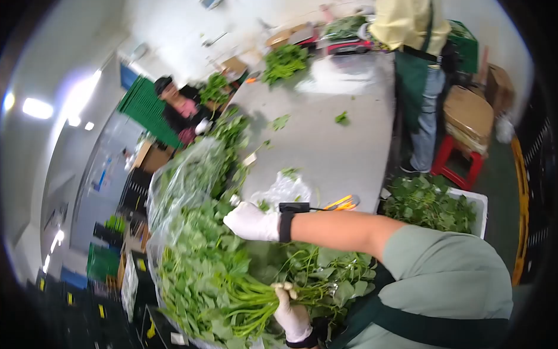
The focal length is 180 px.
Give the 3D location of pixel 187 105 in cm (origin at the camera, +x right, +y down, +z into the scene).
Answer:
(-77.5, -58.2, 132.8)

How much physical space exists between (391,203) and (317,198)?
53.3 cm

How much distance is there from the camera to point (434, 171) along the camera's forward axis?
1.017 meters

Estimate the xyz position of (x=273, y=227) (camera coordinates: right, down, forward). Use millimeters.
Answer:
(-11, 104, 346)

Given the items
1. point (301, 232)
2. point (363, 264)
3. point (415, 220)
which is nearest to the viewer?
point (301, 232)

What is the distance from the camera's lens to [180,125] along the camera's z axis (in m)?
1.299

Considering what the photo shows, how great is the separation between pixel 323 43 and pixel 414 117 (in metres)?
0.709

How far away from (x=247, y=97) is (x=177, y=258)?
3.929 ft

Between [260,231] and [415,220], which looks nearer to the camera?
[260,231]

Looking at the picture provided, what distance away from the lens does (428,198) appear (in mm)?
728

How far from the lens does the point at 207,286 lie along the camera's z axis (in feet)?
1.487

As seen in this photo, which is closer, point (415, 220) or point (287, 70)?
point (415, 220)

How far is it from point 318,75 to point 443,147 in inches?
41.70

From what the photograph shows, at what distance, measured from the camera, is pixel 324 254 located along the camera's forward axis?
1.520 feet

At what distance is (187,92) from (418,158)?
6.375ft

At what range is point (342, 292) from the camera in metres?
0.392

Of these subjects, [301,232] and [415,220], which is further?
[415,220]

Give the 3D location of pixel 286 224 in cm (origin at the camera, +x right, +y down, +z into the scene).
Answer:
(1.4, 9.6, 34.0)

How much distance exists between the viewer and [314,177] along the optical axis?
643 mm

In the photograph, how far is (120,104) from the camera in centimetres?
146.8

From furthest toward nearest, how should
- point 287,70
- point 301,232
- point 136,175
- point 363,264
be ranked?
point 136,175, point 287,70, point 363,264, point 301,232

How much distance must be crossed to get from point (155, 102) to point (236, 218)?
7.991 feet

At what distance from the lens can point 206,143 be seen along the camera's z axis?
0.945 metres
